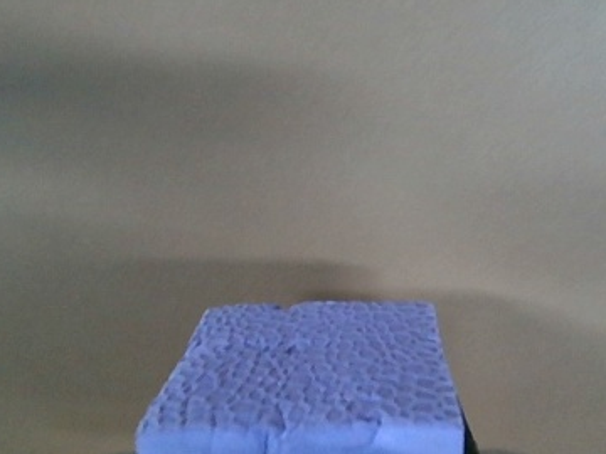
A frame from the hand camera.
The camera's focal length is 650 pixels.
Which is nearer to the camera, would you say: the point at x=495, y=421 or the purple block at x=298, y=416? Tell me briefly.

the purple block at x=298, y=416

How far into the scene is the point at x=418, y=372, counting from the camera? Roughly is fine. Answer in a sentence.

The point at x=418, y=372 sits about 5 inches away.

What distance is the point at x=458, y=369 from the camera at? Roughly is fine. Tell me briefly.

8 inches.

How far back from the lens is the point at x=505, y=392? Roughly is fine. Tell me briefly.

Roughly 8 inches.

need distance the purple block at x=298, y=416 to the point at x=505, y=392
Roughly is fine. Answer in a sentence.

That's roughly 5 inches.

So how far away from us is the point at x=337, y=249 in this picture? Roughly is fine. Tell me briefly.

Depth: 8 inches.

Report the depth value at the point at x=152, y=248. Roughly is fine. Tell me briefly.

Estimated at 9 inches.

